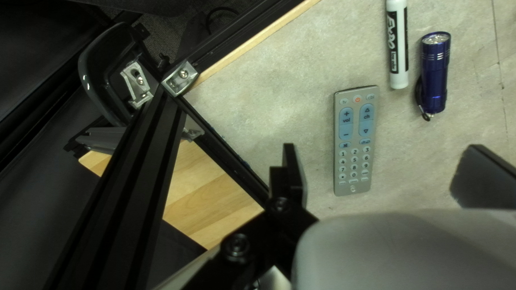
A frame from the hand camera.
Which horizontal direction should the remote @ (355, 145) be moved so that it is in the centre of the image, not off to one side? left
The marker @ (398, 48) remains still. In the picture, must the remote @ (355, 145) travel down or up to get to it? up
Which horizontal direction must the marker @ (398, 48) itself travel to be centred in the picture? left
With the gripper camera view in mind, would the remote @ (355, 145) be narrower than 70 mm? Reply YES or NO. YES
